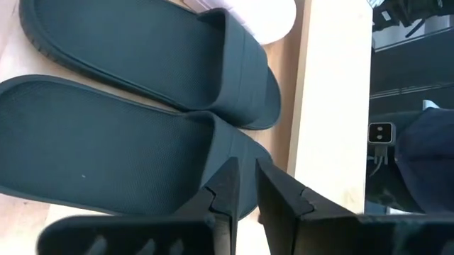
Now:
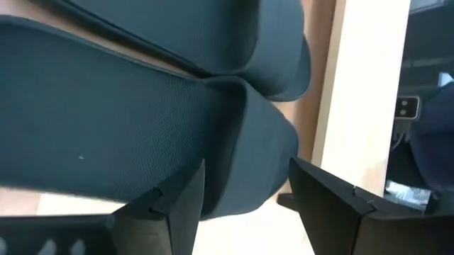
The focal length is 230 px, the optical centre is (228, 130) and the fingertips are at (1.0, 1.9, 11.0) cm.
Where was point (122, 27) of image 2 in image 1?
[118, 77]
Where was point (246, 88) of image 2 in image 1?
[214, 119]
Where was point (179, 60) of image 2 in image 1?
[165, 100]
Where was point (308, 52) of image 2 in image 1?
[278, 91]
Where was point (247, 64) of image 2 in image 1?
[215, 101]
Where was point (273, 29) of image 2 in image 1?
[237, 74]
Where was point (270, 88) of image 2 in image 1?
[240, 120]
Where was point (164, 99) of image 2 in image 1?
[151, 130]
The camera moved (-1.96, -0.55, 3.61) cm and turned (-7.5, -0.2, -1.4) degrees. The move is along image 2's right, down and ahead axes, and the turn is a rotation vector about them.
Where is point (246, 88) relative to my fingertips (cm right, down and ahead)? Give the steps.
Match in image 1: (214, 119)
Lens distortion: small
Without the rotation = (214, 119) rotated by (7.5, 0.2, 1.4) degrees = (215, 88)
Shift in x = 215 - 246 = -31 px
Pixels from centre = 215 - 228 = -13 px
Depth = (focal length * move right - pixels from centre * move ahead) / shift = (230 * (-1.96) - (-13) * 3.61) / (-31) = (-450.8 - (-46.93)) / (-31) = -403.87 / (-31) = 13.0 cm
Right of the camera = (x - centre x) * depth / focal length = (246 - 228) * 13.0 / 230 = 1.0 cm
Down from the camera = (y - centre y) * depth / focal length = (88 - 130) * 13.0 / 230 = -2.4 cm
Offset = (right, down, depth) - fingertips = (1.0, -2.4, 13.0) - (1.0, 1.9, 11.0) = (0.0, -4.3, 2.0) cm
Between the fingers? no
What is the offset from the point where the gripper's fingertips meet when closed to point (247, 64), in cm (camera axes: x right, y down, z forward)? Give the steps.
Match in image 1: (215, 101)
Lens distortion: small
Without the rotation = (215, 101) rotated by (7.5, 0.2, 1.4) degrees = (217, 69)
Shift in x = 217 - 247 = -30 px
Pixels from centre = 217 - 228 = -11 px
Depth = (focal length * move right - pixels from centre * move ahead) / shift = (230 * (-1.96) - (-11) * 3.61) / (-30) = (-450.8 - (-39.71)) / (-30) = -411.09 / (-30) = 13.7 cm
Right of the camera = (x - centre x) * depth / focal length = (247 - 228) * 13.7 / 230 = 1.1 cm
Down from the camera = (y - centre y) * depth / focal length = (64 - 130) * 13.7 / 230 = -3.9 cm
Offset = (right, down, depth) - fingertips = (1.1, -3.9, 13.7) - (1.0, 1.9, 11.0) = (0.1, -5.8, 2.7) cm
Between the fingers? no
